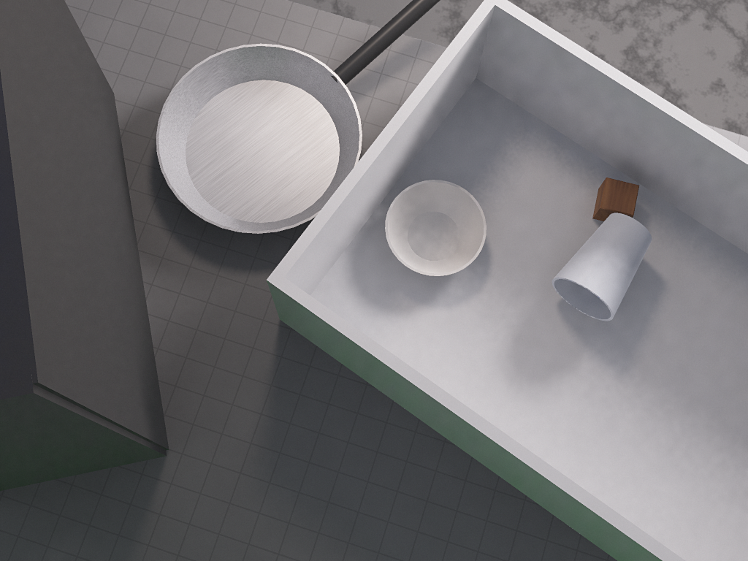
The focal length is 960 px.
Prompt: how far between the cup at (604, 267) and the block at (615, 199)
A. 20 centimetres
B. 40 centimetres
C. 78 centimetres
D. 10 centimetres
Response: D

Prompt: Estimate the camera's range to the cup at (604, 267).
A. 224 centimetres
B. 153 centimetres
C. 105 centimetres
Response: C

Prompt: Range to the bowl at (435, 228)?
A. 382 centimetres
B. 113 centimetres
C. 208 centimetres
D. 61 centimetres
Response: B

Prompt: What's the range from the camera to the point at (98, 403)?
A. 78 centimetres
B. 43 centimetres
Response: A

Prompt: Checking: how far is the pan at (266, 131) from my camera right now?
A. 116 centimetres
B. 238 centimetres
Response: A

